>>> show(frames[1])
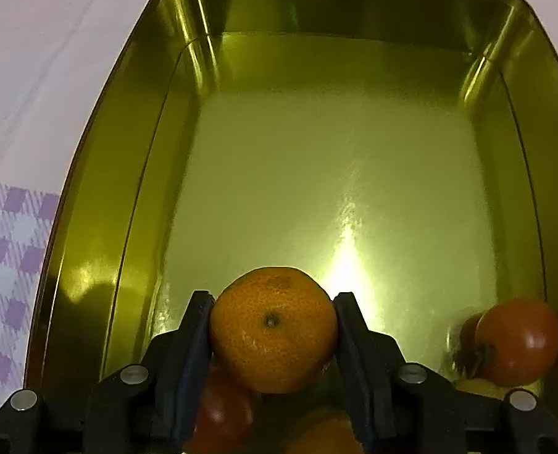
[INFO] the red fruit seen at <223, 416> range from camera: 10 cm
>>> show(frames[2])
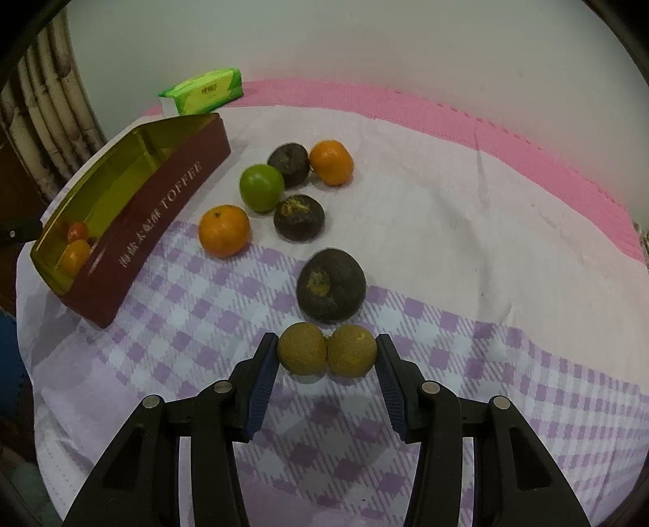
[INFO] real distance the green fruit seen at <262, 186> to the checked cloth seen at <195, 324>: 11 cm
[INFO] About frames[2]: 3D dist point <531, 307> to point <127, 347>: 31 cm
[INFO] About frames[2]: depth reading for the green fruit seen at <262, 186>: 17 cm
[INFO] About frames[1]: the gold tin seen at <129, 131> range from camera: 14 cm
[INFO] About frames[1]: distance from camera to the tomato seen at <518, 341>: 10 cm
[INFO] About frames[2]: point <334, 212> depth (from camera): 19 cm
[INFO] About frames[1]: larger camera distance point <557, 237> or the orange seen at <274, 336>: Point <557, 237>
